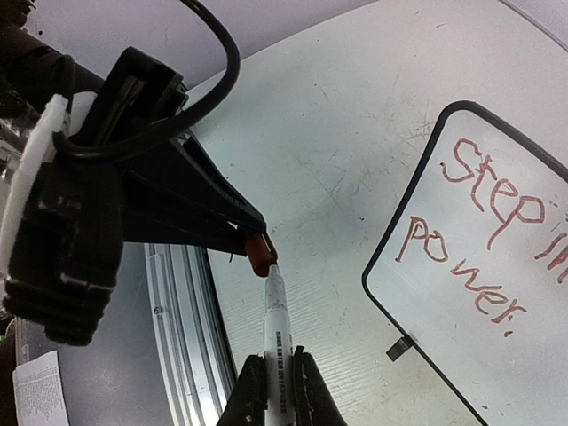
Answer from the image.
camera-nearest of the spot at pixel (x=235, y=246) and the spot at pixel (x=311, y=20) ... the spot at pixel (x=235, y=246)
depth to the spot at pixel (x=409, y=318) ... 25.2 centimeters
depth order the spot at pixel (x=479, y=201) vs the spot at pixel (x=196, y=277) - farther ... the spot at pixel (x=196, y=277)
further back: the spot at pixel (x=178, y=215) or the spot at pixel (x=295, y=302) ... the spot at pixel (x=295, y=302)
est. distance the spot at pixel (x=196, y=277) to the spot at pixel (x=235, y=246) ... 25.6 centimeters
